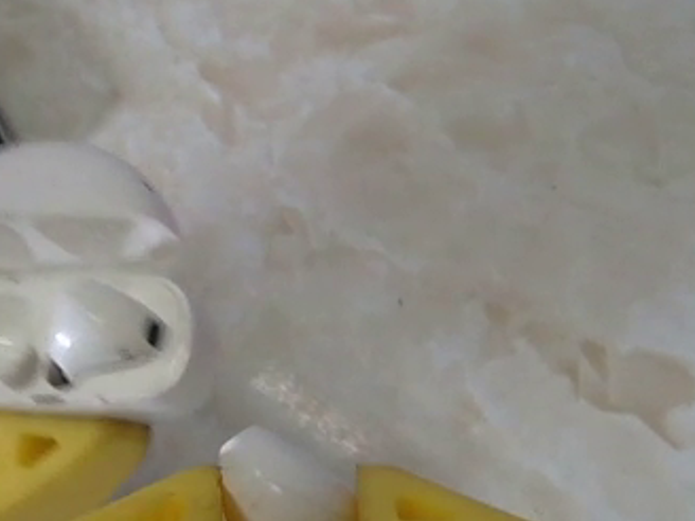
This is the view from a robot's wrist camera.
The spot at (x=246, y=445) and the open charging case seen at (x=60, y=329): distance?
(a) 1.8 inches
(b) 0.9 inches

(a)

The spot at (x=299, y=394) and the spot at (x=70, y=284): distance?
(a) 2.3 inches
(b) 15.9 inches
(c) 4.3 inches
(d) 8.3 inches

(d)

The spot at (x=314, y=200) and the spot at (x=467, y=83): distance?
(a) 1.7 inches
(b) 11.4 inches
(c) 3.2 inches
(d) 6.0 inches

(c)

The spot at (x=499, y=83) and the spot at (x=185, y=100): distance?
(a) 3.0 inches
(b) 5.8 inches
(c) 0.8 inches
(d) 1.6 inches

(b)

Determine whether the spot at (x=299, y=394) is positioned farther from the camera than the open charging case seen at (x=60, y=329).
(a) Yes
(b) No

(a)

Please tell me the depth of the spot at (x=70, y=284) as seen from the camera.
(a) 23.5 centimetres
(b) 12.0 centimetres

(b)

